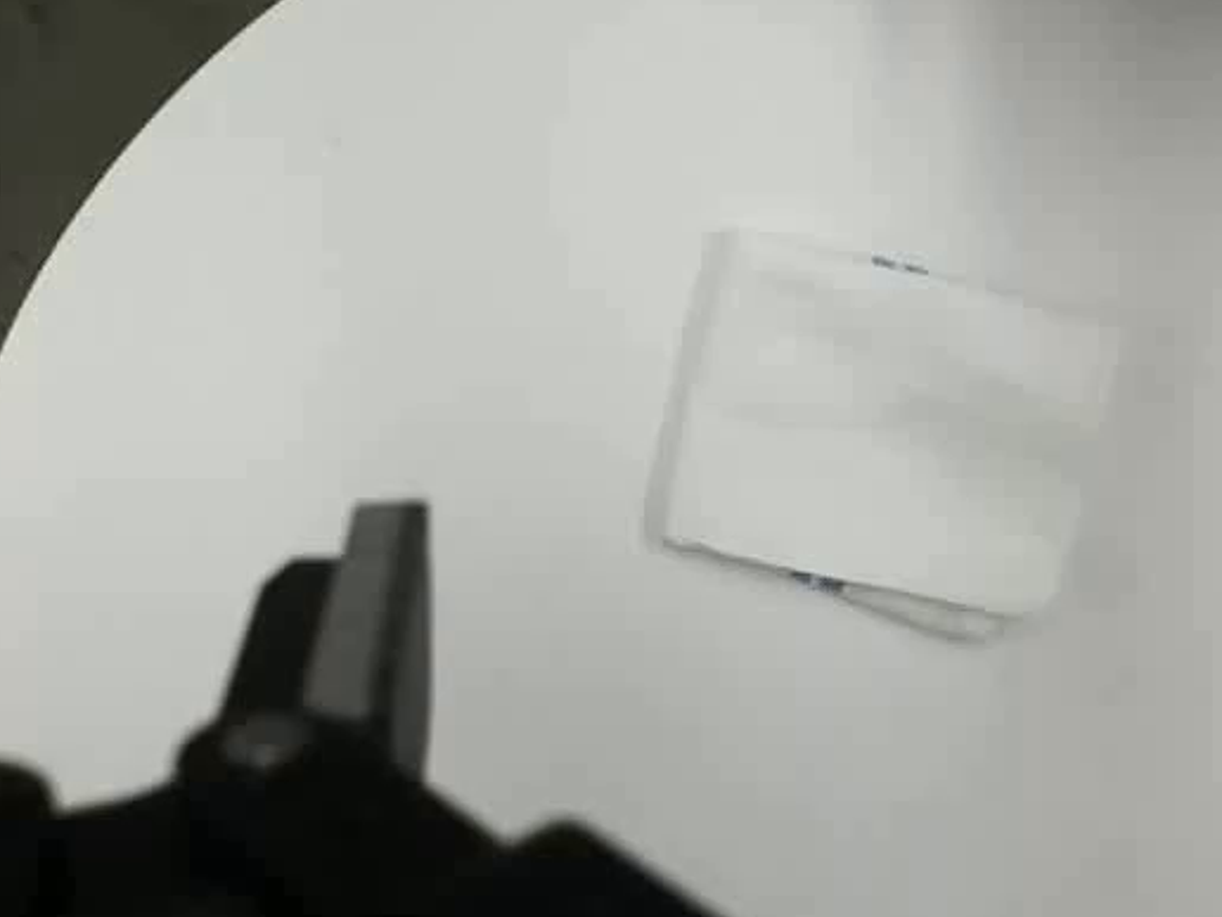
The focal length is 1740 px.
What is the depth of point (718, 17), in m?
0.73
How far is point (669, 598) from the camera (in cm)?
77.9
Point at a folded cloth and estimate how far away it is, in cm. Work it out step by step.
Position in the image: (889, 432)
Opposite edges: (675, 382), (1083, 486)
Apparent span = sqrt((1083 - 675)^2 + (486 - 382)^2) = 421 px
True span ≈ 17.8 cm
Distance from the camera = focal length * true span / apparent span = 1740 * 17.8 / 421 = 73.6 cm
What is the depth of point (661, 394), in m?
0.76
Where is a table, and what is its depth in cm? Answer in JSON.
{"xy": [382, 242], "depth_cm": 77.0}
